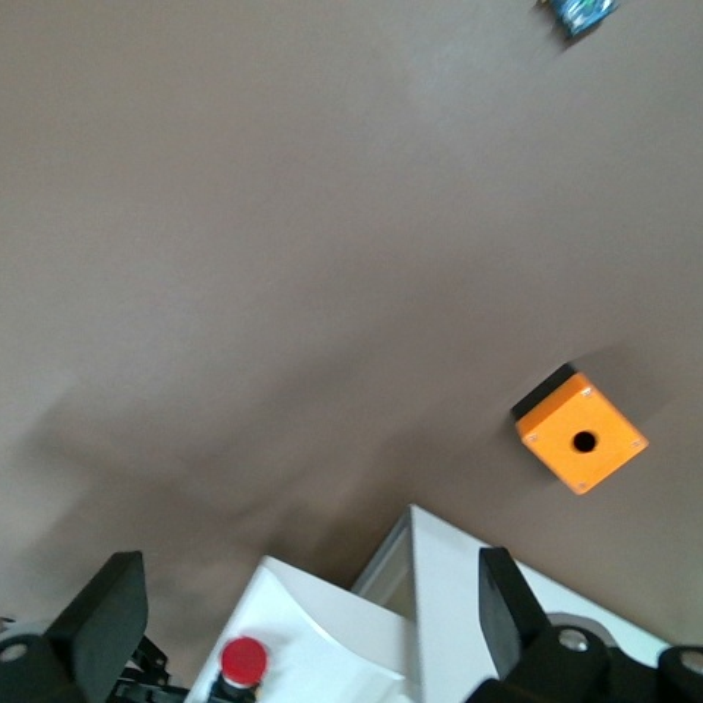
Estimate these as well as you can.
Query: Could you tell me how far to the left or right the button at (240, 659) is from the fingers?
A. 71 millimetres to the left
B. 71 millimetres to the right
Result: A.
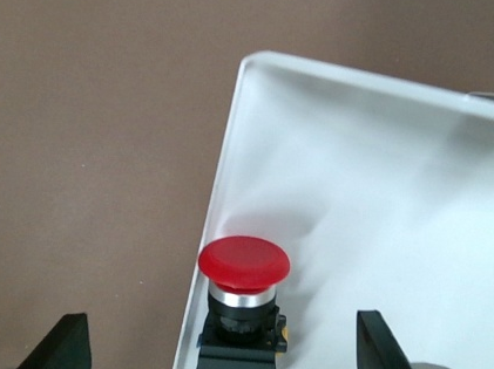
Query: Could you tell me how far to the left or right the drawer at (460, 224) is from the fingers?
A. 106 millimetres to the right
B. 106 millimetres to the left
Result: A.
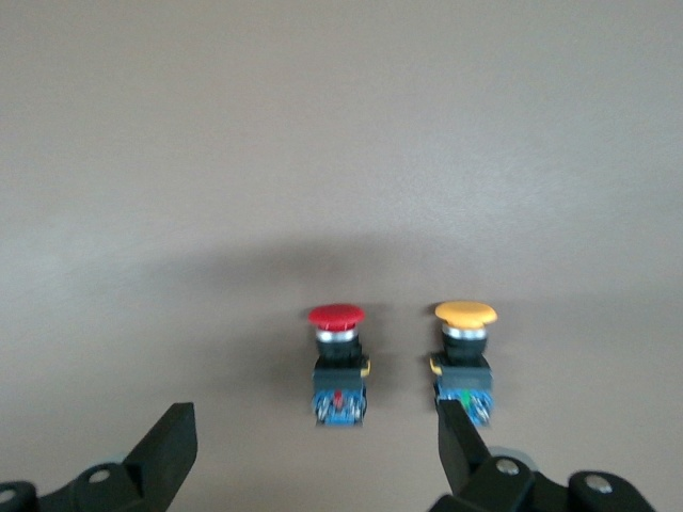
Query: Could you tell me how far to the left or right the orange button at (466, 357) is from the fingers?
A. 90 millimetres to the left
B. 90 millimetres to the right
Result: B.
